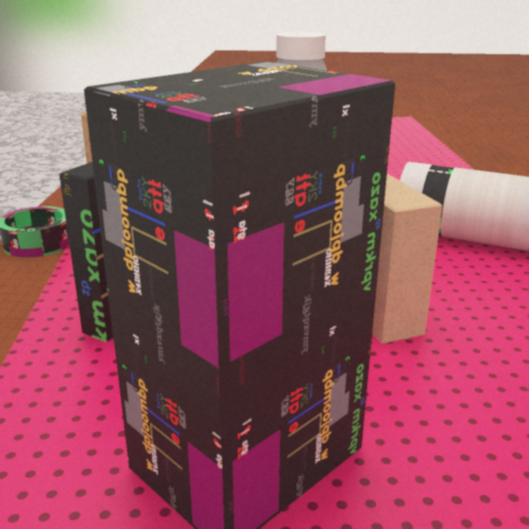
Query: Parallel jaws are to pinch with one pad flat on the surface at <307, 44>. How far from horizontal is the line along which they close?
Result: 0°
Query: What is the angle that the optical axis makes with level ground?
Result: 26°
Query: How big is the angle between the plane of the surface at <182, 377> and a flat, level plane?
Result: 90°
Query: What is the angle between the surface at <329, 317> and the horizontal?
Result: 90°
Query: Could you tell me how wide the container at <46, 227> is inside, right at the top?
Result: 3 centimeters
